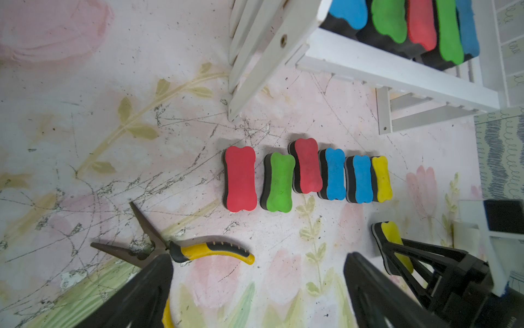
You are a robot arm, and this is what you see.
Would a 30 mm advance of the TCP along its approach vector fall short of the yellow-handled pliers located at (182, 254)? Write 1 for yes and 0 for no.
1
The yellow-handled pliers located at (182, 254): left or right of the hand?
Left, judging by the image.
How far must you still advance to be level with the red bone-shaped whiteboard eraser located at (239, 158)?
Looks like 13.3 cm.
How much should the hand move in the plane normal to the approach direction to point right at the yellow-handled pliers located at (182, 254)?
To center the yellow-handled pliers located at (182, 254) on the tool axis, the gripper moves 7.8 cm left and 8.0 cm down.
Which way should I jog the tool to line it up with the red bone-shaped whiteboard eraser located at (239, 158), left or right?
It's left for the red bone-shaped whiteboard eraser located at (239, 158).
